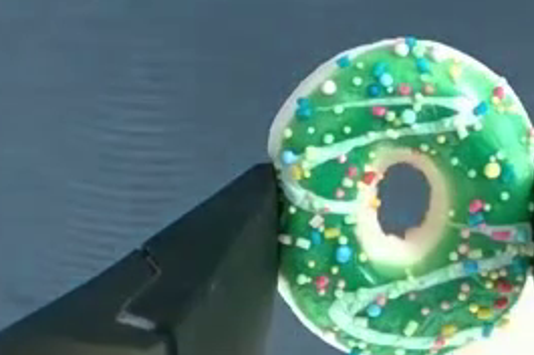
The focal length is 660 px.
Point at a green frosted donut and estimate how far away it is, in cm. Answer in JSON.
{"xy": [404, 103], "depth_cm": 9.7}
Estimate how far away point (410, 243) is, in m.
0.10
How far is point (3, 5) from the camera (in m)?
0.25
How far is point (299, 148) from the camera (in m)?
0.10
